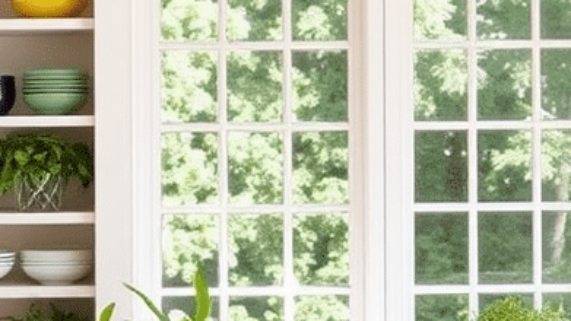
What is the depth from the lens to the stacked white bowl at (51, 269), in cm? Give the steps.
Edges: (19, 264), (93, 264)
True size across the view ≈ 17.5 cm
Apparent size = 93 - 19 = 74 px
Focal length ≈ 1870 px
Distance from the camera = focal length * true size / apparent size = 1870 * 17.5 / 74 = 442.2 cm
